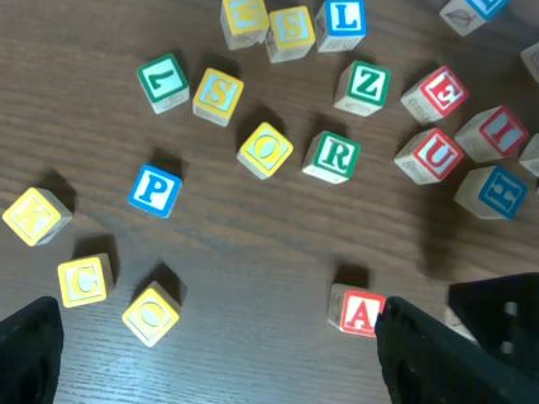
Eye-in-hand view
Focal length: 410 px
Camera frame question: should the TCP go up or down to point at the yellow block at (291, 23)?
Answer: Up
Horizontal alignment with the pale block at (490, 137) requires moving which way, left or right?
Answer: Right
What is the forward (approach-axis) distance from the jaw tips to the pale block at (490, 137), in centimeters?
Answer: Approximately 22.0 cm
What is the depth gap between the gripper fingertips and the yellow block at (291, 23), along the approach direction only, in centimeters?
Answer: Approximately 25.9 cm
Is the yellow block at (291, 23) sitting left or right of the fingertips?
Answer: Right
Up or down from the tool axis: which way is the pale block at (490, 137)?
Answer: Down
